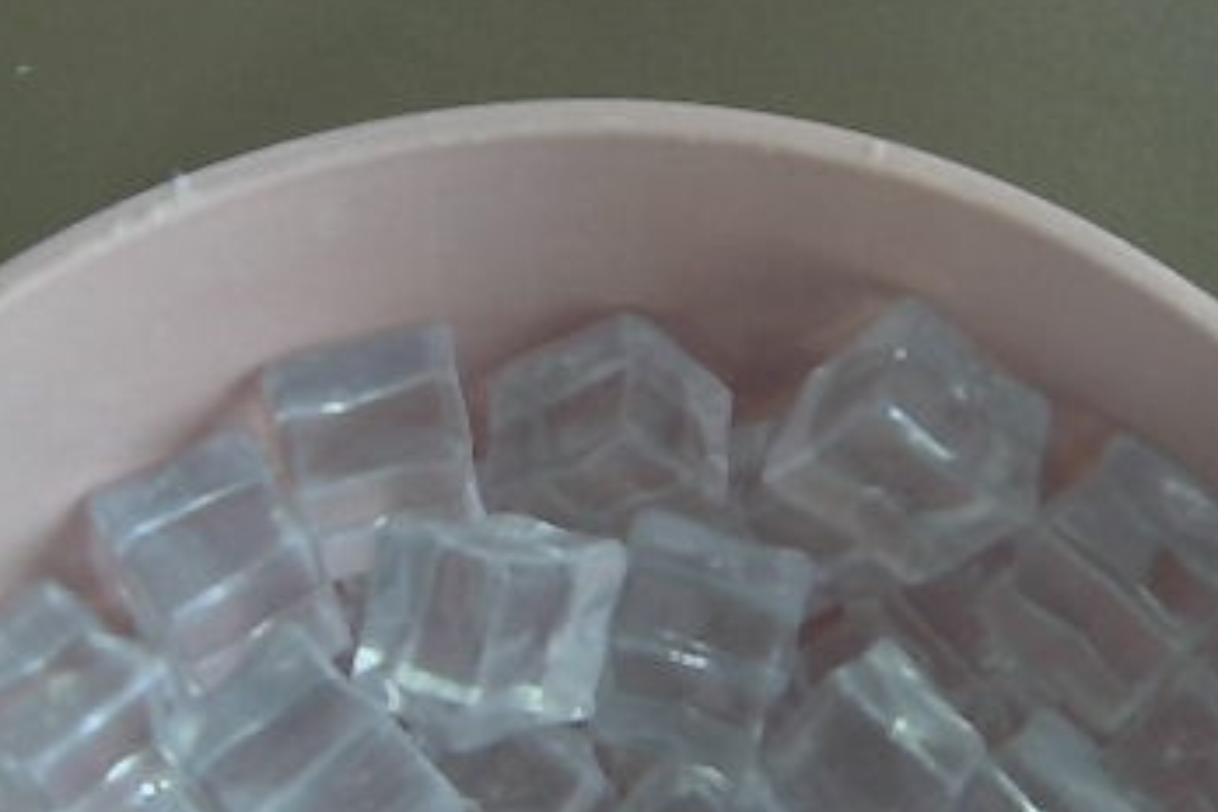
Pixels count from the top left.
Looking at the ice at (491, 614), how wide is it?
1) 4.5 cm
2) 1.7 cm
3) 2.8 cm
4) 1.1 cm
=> 3
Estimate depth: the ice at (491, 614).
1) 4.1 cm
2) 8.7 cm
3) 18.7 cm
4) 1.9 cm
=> 3
